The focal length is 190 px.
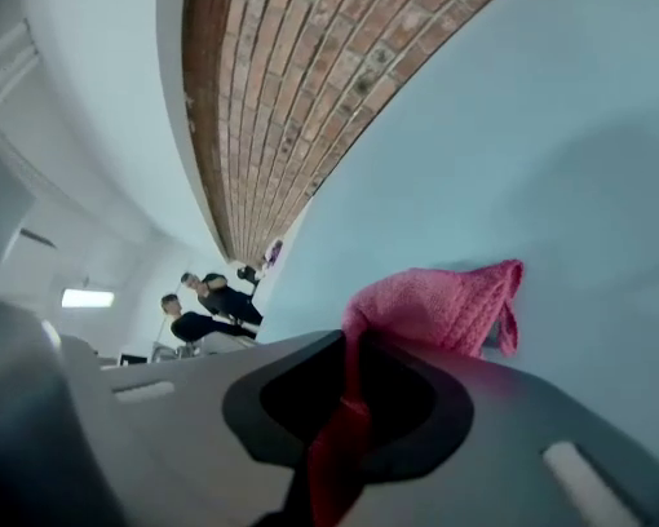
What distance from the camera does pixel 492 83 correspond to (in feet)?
0.382

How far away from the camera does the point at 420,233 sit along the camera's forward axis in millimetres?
194

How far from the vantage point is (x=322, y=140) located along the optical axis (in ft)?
1.938

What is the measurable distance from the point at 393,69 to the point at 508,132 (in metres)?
0.396

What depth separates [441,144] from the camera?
18.5cm

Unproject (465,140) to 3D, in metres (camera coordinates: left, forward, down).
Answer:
(-0.142, 0.153, -0.129)

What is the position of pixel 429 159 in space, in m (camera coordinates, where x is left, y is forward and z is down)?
(-0.122, 0.202, -0.127)

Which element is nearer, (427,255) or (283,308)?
(427,255)

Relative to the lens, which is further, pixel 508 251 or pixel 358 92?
pixel 358 92

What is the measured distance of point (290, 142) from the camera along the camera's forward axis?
0.644 metres

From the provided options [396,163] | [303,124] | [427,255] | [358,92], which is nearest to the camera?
[427,255]

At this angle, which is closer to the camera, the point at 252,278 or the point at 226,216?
the point at 226,216

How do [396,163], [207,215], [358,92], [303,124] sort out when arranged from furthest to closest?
[207,215], [303,124], [358,92], [396,163]

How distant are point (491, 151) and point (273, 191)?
1.025 m

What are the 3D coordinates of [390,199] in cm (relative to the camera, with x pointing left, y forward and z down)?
(-8.6, 25.9, -9.0)

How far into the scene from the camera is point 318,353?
0.279 feet

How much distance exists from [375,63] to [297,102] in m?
0.262

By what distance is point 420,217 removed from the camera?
7.79 inches

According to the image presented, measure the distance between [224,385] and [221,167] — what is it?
1.166m

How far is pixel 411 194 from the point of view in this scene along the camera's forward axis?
0.221m

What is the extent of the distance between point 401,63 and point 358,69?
0.105 metres

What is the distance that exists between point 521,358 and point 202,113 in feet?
3.448

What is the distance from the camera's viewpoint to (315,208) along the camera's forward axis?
2.295ft
